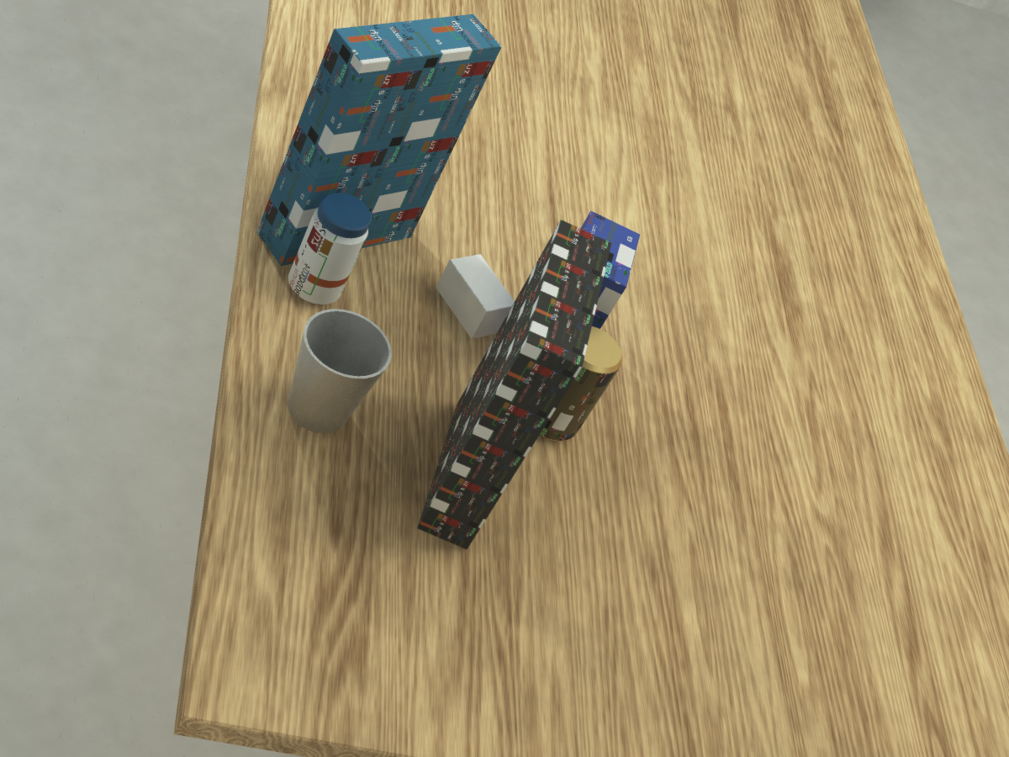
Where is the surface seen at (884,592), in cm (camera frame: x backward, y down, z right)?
(-172.3, 23.7, 42.1)

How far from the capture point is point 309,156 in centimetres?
160.6

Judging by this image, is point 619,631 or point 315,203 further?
point 315,203

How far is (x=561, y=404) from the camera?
5.368ft

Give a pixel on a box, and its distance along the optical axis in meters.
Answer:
(517, 384), 1.373 meters

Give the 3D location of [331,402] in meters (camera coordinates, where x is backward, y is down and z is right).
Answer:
(-1.514, 0.023, -0.168)

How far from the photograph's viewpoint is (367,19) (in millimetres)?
2071

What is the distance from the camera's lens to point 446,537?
152.5 centimetres

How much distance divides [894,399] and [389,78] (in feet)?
2.643

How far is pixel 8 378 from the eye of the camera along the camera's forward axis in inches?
91.90

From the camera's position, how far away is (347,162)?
63.69 inches

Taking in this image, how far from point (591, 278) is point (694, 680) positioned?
0.417m

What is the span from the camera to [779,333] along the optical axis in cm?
196.4

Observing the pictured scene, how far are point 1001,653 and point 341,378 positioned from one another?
0.811m

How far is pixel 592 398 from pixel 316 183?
364mm

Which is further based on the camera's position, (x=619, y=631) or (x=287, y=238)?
(x=287, y=238)

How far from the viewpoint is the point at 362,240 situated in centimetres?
162.3
